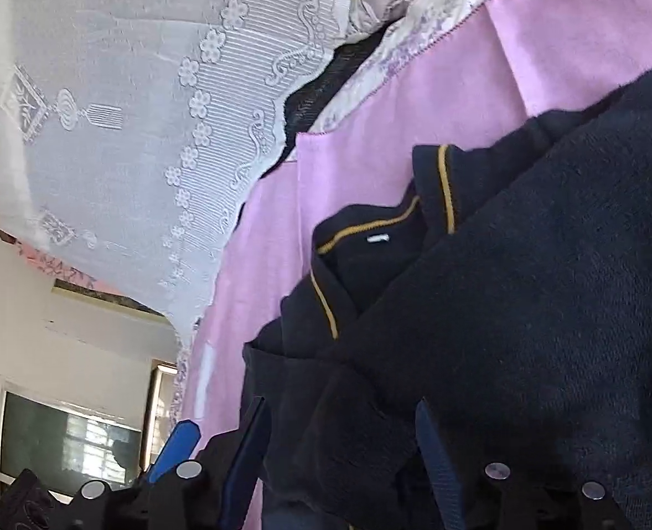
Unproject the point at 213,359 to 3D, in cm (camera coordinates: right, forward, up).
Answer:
(-20.6, 57.6, -16.4)

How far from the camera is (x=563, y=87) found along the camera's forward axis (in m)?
0.116

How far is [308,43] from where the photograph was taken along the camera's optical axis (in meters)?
0.379

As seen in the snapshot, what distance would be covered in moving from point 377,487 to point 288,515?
0.114 meters

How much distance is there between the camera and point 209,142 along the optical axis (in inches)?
21.06

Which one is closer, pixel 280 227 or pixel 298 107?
pixel 280 227

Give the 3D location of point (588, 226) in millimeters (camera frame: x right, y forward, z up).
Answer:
(88, 90, 17)

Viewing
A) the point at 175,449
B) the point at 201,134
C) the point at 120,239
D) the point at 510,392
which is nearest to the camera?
the point at 510,392

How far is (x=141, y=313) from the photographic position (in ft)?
5.405

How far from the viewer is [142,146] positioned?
1.763ft

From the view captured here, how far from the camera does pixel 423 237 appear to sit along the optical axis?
0.185 m

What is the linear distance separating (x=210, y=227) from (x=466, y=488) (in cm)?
70.9

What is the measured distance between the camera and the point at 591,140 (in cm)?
9.2

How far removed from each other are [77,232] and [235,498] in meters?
0.982

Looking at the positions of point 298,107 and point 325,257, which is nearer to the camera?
point 325,257

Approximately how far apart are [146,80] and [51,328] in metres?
1.614

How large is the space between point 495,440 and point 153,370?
182.3 cm

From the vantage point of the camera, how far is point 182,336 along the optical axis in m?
1.065

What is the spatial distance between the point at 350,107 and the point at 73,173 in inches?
25.26

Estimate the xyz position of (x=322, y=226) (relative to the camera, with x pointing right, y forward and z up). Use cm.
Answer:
(-0.3, 26.8, 3.0)

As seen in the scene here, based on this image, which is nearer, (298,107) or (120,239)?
(298,107)

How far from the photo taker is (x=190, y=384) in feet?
2.578

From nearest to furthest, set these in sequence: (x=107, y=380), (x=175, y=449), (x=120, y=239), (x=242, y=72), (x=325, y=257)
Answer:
(x=175, y=449)
(x=325, y=257)
(x=242, y=72)
(x=120, y=239)
(x=107, y=380)
